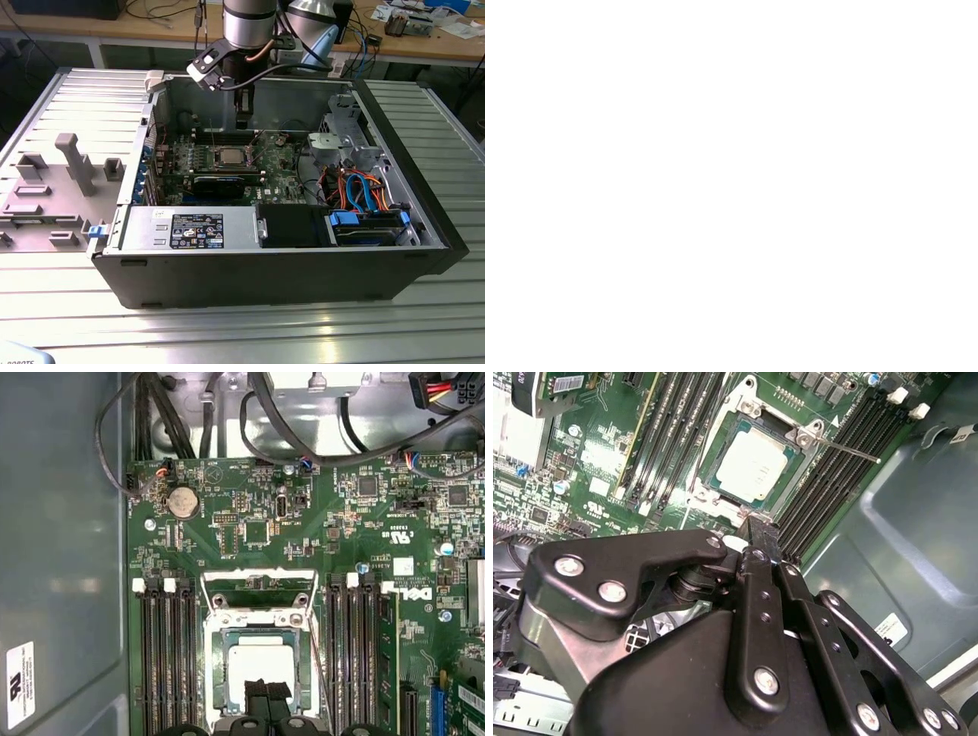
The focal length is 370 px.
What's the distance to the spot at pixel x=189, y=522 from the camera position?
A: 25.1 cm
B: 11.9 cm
A
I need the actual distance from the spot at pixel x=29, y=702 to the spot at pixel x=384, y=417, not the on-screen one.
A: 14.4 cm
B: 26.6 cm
B
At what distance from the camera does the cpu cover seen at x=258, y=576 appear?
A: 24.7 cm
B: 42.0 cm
A
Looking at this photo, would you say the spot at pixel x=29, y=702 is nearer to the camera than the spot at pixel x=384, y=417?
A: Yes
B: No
A
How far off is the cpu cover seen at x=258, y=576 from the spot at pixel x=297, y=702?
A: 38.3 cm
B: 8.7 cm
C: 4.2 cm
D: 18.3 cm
B
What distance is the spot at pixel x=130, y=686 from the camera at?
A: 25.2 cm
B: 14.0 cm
A
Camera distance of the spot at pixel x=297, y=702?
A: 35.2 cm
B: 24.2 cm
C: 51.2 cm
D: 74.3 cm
B
